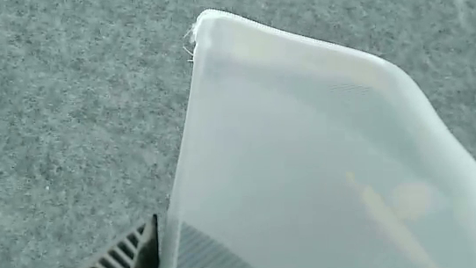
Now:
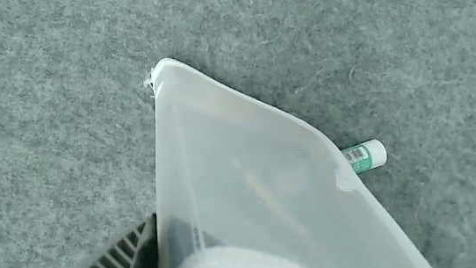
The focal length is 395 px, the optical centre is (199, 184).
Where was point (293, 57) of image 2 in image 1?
[411, 72]
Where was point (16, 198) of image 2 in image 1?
[87, 191]
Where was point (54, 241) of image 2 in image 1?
hidden
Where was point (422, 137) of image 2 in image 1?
out of view
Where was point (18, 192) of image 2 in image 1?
[89, 184]
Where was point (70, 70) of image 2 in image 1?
[166, 61]
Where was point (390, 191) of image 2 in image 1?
out of view
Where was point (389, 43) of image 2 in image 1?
out of view
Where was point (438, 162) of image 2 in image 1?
out of view
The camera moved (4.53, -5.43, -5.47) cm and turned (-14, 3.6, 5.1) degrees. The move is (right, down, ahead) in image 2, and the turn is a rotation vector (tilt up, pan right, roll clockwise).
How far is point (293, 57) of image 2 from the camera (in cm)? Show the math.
Match in image 1: (411, 72)
Lens distortion: small
With the camera's turn undone = (411, 72) rotated by (14, -3.6, -5.1) degrees = (386, -56)
Shift in y = -56 - 57 = -113 px
Pixels from centre = -56 - 184 = -240 px
Depth = (focal length * move down - pixels from centre * move ahead) / shift = (395 * (-5.43) - (-240) * (-5.47)) / (-113) = (-2144.85 - 1312.8) / (-113) = -3457.65 / (-113) = 30.6 cm
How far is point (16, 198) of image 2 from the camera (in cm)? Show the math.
Match in image 1: (87, 191)
Lens distortion: small
With the camera's turn undone = (87, 191) rotated by (14, -3.6, -5.1) degrees = (53, 104)
Shift in y = 104 - 198 = -94 px
Pixels from centre = 104 - 184 = -80 px
Depth = (focal length * move down - pixels from centre * move ahead) / shift = (395 * (-5.43) - (-80) * (-5.47)) / (-94) = (-2144.85 - 437.6) / (-94) = -2582.45 / (-94) = 27.5 cm
